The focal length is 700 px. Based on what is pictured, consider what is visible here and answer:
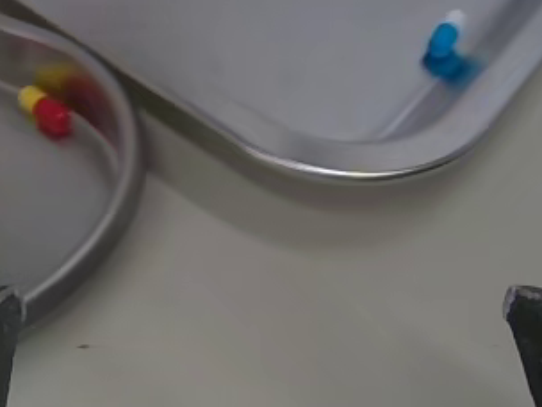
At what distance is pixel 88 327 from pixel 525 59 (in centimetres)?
14.5

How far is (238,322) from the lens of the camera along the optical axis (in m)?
0.178

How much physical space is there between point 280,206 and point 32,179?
2.89 inches

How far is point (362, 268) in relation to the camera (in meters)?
0.190

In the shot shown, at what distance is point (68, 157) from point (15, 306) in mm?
118

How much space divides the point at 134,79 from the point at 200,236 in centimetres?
4.8

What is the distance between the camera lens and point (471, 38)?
24.7 centimetres

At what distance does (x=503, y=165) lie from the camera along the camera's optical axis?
21.4cm

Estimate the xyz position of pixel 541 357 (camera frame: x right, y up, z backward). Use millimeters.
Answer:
(36, -21, -95)

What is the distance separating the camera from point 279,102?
22.3 centimetres

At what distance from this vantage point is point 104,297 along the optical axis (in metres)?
0.178

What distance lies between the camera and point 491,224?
20.1 centimetres

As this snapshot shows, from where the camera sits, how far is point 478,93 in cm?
20.5

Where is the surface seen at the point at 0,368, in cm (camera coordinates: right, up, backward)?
(-3.5, -2.1, -8.6)

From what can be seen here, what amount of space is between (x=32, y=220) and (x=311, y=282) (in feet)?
0.263

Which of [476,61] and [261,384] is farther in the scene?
[476,61]

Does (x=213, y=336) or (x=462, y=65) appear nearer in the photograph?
(x=213, y=336)

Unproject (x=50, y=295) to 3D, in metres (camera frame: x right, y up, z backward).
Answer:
(-0.052, -0.022, -0.162)

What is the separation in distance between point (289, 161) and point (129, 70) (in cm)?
5.3

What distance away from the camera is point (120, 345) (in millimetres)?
171

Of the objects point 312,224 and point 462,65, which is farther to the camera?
point 462,65
